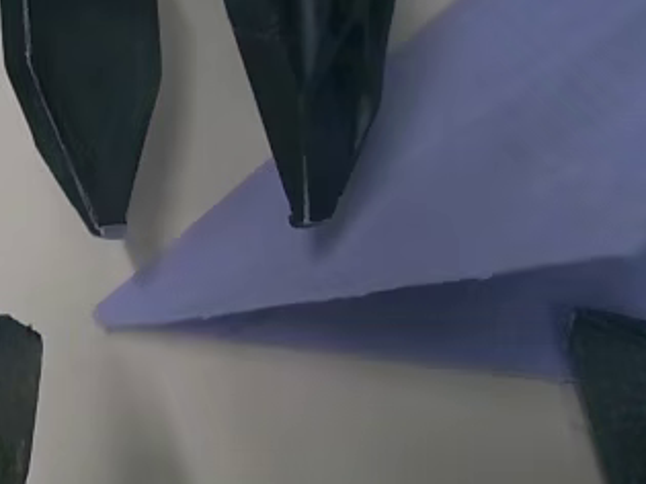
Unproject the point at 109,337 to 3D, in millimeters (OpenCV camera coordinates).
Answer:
(-44, 20, 164)

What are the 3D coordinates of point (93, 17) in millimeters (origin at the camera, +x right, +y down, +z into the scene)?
(-41, -40, 140)

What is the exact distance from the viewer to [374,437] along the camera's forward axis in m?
0.128

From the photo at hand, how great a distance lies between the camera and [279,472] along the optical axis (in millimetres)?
135

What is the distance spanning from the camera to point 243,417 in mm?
142

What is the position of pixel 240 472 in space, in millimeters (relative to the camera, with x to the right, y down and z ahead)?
(-14, 40, 138)

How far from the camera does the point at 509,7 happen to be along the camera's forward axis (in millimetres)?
144

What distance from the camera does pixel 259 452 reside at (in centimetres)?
13.8

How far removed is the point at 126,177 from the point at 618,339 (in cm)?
8.5

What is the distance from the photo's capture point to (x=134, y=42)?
14.7cm

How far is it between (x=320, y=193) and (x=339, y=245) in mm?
34

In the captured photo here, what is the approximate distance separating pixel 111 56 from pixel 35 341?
2.48 inches

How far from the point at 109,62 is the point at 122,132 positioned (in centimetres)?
1.3

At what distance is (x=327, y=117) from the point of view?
10.4 centimetres

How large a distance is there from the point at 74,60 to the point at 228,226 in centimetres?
4.3

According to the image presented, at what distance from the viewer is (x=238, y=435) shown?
141 mm

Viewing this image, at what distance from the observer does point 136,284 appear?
0.164 metres
